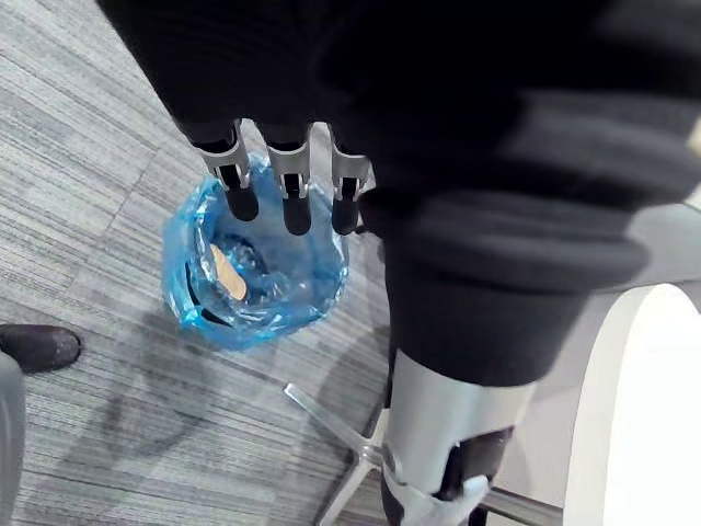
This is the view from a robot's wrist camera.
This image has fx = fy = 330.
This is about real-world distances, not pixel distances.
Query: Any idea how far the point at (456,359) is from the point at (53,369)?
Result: It's about 63.3 centimetres.
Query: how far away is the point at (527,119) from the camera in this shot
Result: I'd estimate 4.6 centimetres.
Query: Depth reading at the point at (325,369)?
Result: I'd say 73.7 centimetres.
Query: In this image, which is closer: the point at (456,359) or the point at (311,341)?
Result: The point at (456,359) is closer.
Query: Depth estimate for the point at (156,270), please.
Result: Looks like 57.1 centimetres.
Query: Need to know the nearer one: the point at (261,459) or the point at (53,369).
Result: The point at (53,369) is nearer the lens.
